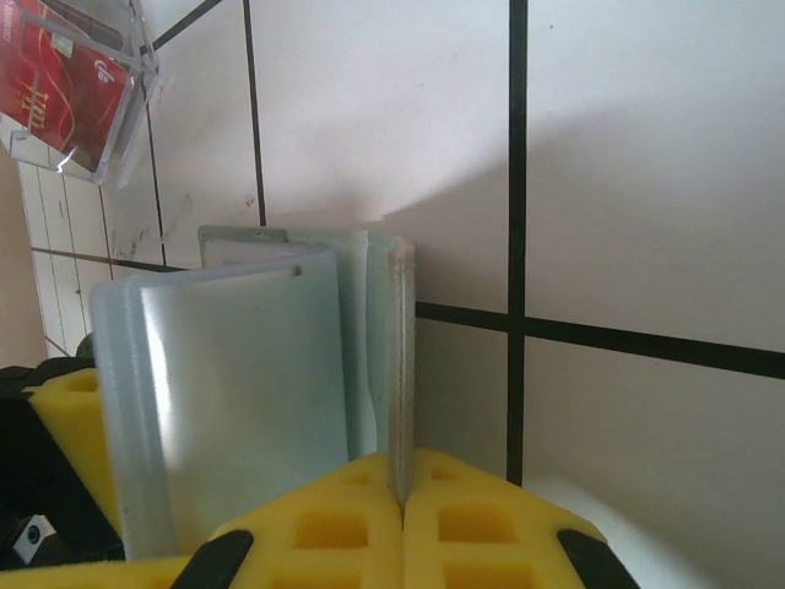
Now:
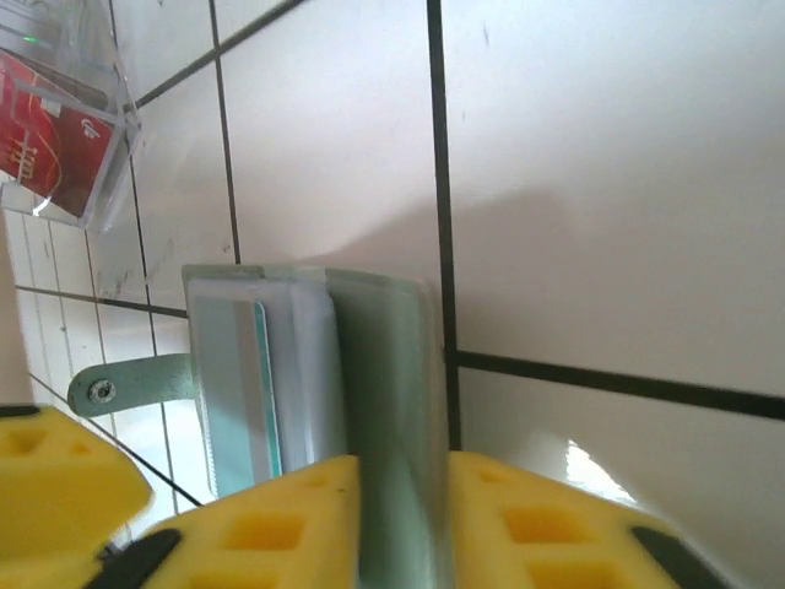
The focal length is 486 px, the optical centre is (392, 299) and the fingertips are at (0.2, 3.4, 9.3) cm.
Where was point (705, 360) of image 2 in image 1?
out of view
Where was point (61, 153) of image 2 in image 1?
[74, 100]
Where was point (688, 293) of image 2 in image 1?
out of view
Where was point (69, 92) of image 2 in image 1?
[82, 29]
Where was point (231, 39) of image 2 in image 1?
out of view
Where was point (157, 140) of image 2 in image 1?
[175, 85]
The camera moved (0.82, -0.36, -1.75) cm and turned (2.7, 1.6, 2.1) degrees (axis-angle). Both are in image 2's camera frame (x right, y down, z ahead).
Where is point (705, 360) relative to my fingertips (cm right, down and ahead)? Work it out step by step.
Match in image 1: out of view, so can't triangulate
Depth by eye ~ 8.0 cm
Right of the camera = (x - centre x) * depth / focal length = (705 - 392) * 8.0 / 486 = 5.2 cm
Down from the camera = (y - centre y) * depth / focal length = (360 - 299) * 8.0 / 486 = 1.0 cm
From the fingertips = (right, down, depth) - fingertips = (5.2, 1.0, 8.0) - (0.2, 3.4, 9.3) = (5.0, -2.4, -1.3) cm
Between the fingers? no
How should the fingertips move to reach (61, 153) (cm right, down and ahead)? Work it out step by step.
Match in image 1: (74, 100)
Lens distortion: small
Without the rotation = (74, 100) rotated by (-2.7, -1.6, -2.1) degrees = (53, 135)
Disparity in y = 135 - 153 = -18 px
Pixels from centre = 135 - 299 = -164 px
Depth = (focal length * move down - pixels from centre * move ahead) / disparity = (486 * (-0.36) - (-164) * (-1.75)) / (-18) = (-174.96 - 287) / (-18) = -461.96 / (-18) = 25.7 cm
Right of the camera ~ -17.7 cm
Down from the camera ~ -7.8 cm
From the fingertips = (right, down, depth) - fingertips = (-17.7, -7.8, 25.7) - (0.2, 3.4, 9.3) = (-17.9, -11.2, 16.4) cm
Between the fingers? no
